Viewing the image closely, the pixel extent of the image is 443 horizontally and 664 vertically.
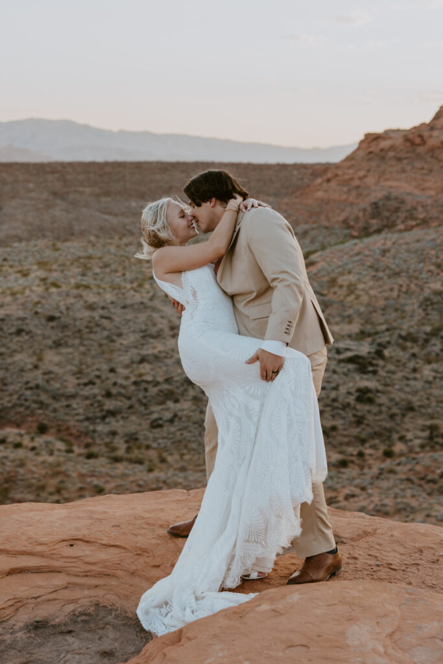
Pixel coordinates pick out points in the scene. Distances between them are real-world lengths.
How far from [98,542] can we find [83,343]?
1162 centimetres

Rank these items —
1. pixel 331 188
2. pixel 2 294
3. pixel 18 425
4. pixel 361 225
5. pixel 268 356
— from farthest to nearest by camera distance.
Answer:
pixel 331 188 > pixel 361 225 > pixel 2 294 > pixel 18 425 > pixel 268 356

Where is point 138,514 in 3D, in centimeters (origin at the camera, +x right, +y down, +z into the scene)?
(-66, 145, 492)

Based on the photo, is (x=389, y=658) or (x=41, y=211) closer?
(x=389, y=658)

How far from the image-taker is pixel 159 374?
14227 mm

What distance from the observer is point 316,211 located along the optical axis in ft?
103

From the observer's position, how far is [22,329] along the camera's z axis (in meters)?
16.1

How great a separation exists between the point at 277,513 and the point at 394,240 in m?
20.9

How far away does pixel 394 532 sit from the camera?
172 inches

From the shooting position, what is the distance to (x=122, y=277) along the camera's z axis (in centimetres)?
2133

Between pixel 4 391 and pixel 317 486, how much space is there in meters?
11.0

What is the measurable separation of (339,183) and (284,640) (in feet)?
108

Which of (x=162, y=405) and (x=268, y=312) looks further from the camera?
(x=162, y=405)

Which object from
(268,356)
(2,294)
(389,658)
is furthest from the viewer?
(2,294)

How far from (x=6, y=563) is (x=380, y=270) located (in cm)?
1809

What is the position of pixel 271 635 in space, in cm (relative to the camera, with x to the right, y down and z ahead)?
(22, 133, 271)

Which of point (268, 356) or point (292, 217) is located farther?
point (292, 217)

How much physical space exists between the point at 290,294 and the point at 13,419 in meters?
10.3

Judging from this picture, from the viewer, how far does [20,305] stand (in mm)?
17750

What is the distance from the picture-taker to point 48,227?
96.9 ft

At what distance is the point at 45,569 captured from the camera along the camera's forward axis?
4070 millimetres

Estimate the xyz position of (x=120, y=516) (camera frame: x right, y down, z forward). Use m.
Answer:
(-0.79, 1.44, 4.84)

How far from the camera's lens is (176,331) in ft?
54.5
